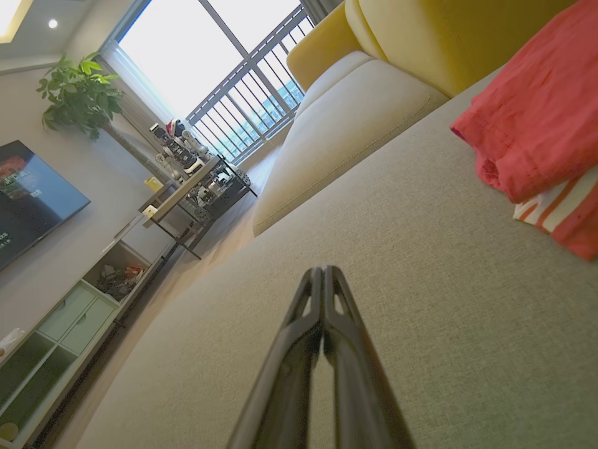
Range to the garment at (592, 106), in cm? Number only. 15.3
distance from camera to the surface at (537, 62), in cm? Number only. 20.6
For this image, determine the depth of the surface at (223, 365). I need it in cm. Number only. 30.9
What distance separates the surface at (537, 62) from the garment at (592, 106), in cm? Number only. 7.3
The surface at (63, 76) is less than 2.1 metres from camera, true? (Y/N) N
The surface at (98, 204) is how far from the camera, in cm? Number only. 304.8
